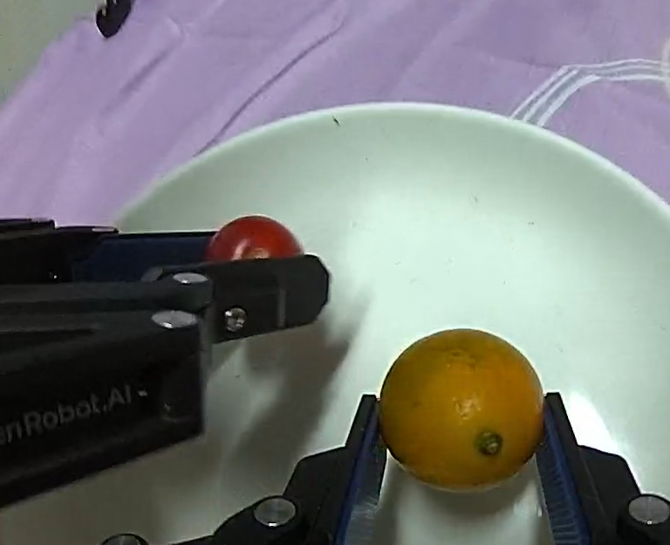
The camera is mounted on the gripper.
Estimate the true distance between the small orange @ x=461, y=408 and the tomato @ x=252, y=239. Approximately 0.075 m.
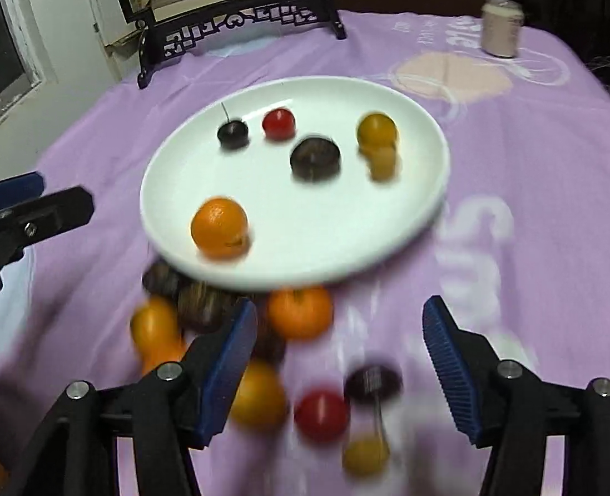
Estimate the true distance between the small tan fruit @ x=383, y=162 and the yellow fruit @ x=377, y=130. Approximately 0.028 m.
